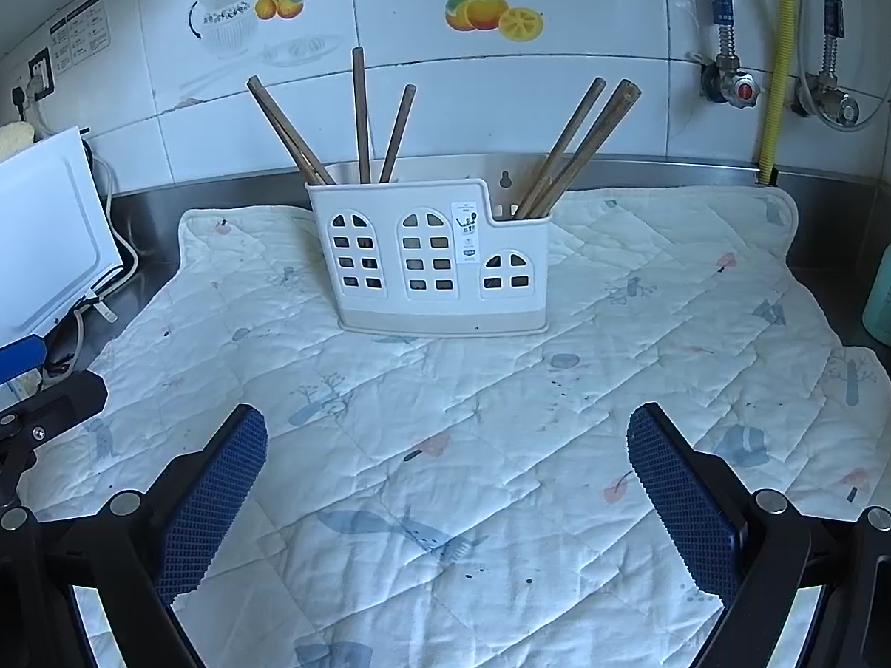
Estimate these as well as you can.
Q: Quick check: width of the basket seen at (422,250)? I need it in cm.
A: 18.7 centimeters wide.
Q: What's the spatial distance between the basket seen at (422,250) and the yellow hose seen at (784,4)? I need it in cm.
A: Around 44.1 centimeters, point to point.
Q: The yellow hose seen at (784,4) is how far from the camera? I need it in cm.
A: About 29.3 centimeters from the camera.
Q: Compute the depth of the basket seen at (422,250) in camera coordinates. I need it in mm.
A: About 359 millimeters.
